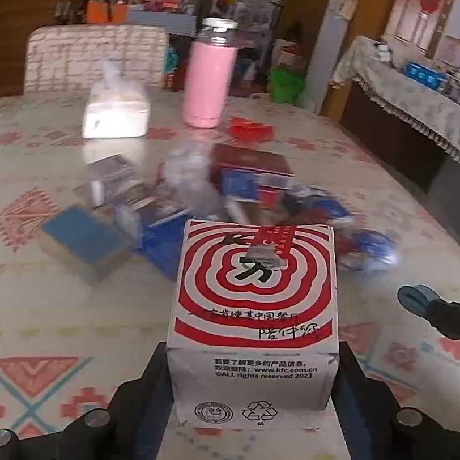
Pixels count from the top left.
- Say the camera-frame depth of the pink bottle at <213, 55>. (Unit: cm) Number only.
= 46.5
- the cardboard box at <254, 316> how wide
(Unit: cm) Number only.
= 5.2
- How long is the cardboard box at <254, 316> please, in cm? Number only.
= 7.4
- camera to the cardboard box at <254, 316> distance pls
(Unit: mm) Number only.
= 107
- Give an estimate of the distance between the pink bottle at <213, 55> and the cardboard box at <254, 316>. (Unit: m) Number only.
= 0.491
